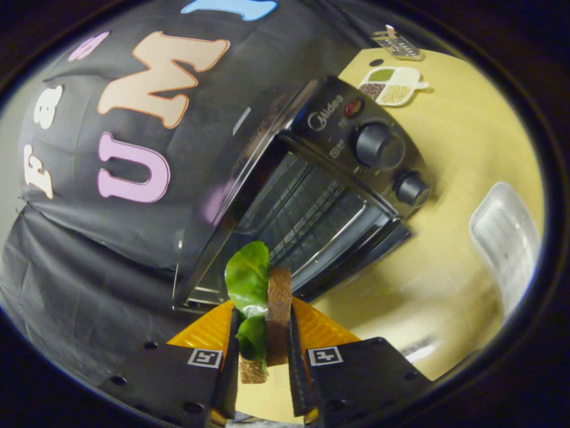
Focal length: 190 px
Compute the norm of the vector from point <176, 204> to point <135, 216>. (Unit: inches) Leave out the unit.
8.0
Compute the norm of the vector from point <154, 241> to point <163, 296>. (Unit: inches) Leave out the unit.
11.2
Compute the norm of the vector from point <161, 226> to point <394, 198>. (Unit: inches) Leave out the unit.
32.3
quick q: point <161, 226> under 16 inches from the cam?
nope
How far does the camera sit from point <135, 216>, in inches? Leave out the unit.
24.8
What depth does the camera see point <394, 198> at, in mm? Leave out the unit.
168
